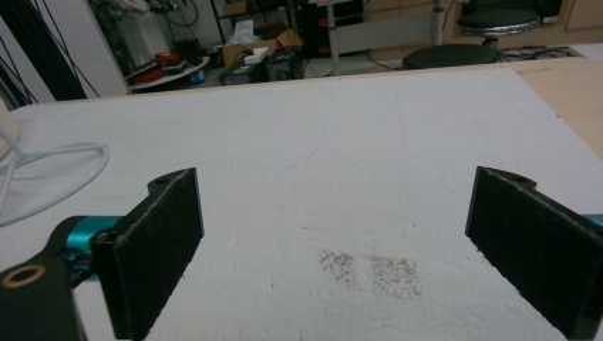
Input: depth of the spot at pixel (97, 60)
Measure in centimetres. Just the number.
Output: 201.1
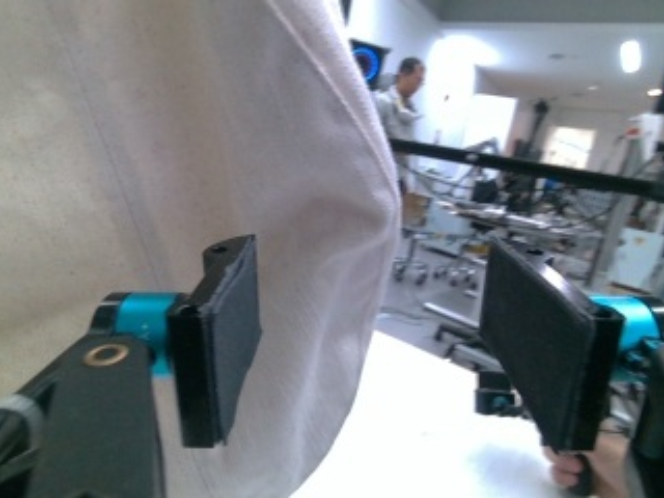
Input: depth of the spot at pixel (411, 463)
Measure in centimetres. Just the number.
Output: 47.2
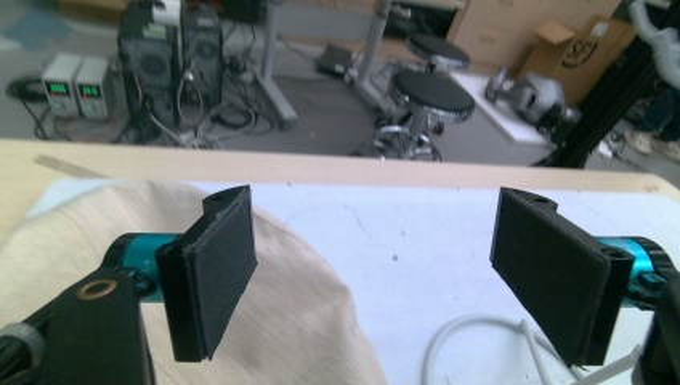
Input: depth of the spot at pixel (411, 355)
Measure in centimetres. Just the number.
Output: 24.3
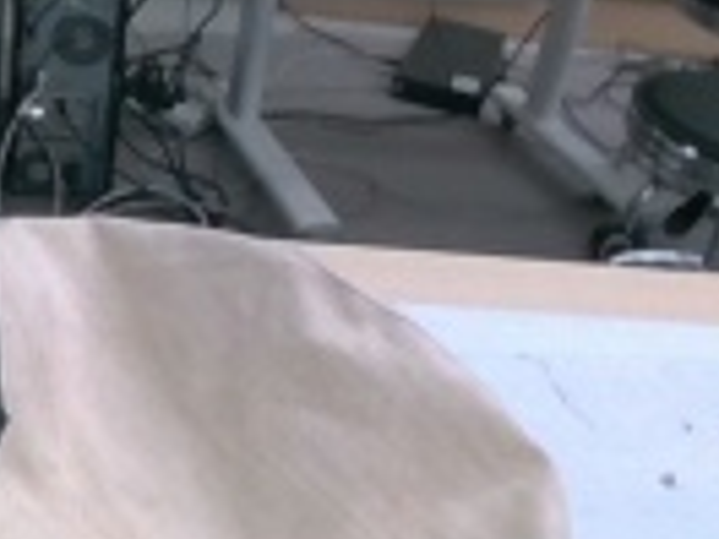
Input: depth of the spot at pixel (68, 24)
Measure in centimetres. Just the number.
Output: 163.9
